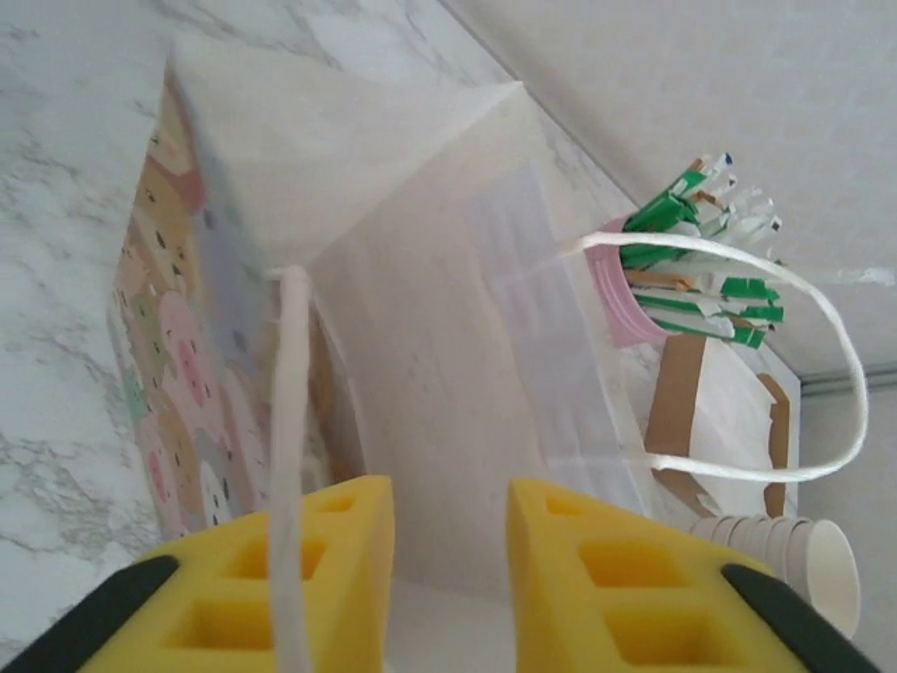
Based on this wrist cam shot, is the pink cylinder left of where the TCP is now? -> No.
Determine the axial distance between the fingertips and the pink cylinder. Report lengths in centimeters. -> 30.3 centimeters.
